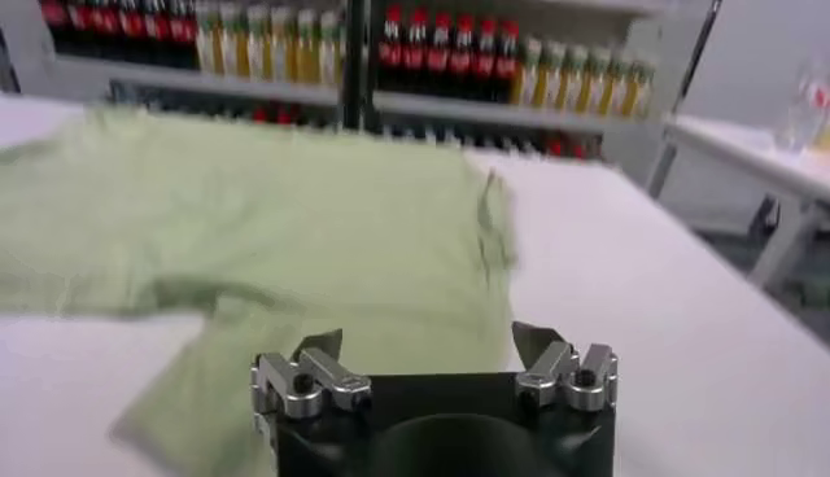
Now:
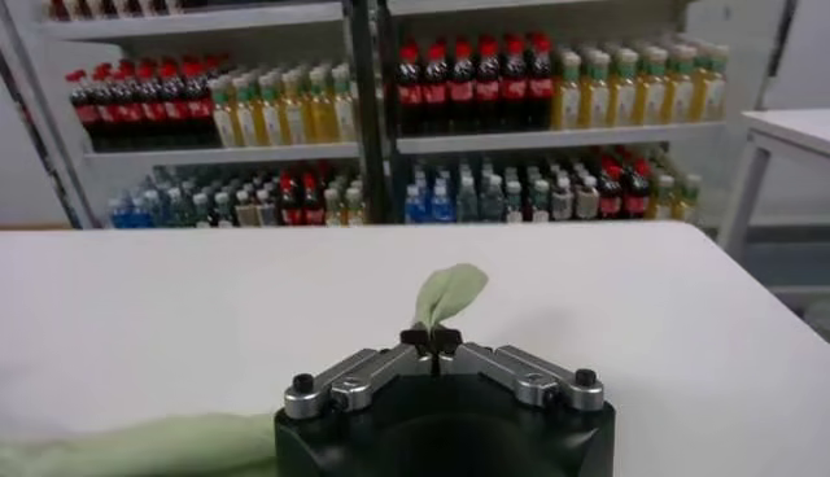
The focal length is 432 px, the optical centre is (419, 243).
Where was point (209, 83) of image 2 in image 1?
[195, 6]
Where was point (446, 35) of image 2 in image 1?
[428, 6]
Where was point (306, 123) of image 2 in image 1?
[289, 64]
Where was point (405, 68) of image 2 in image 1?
[389, 27]
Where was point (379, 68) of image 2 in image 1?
[368, 22]
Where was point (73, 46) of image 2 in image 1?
out of view
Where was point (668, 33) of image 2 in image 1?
[613, 44]
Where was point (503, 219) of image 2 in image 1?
hidden
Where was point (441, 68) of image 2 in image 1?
[422, 33]
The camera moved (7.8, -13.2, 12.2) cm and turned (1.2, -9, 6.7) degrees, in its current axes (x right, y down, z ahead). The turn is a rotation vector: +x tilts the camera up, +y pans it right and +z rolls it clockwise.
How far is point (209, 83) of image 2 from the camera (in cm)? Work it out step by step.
In image 1: (195, 6)
Lens distortion: small
Without the rotation = (195, 6) rotated by (-1.2, 9, -6.7) degrees = (254, 55)
Disparity in x = 254 - 209 = 45 px
Pixels from centre = 254 - 419 = -165 px
Depth = (focal length * move right - pixels from centre * move ahead) / disparity = (432 * 7.8 - (-165) * 12.2) / 45 = (3369.6 - (-2013)) / 45 = 5382.6 / 45 = 119.6 cm
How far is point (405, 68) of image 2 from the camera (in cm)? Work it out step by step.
In image 1: (389, 27)
Lens distortion: small
Without the rotation = (389, 27) rotated by (-1.2, 9, -6.7) degrees = (433, 40)
Disparity in x = 433 - 405 = 28 px
Pixels from centre = 433 - 419 = 14 px
Depth = (focal length * move right - pixels from centre * move ahead) / disparity = (432 * 7.8 - 14 * 12.2) / 28 = (3369.6 - 170.8) / 28 = 3198.8 / 28 = 114.2 cm
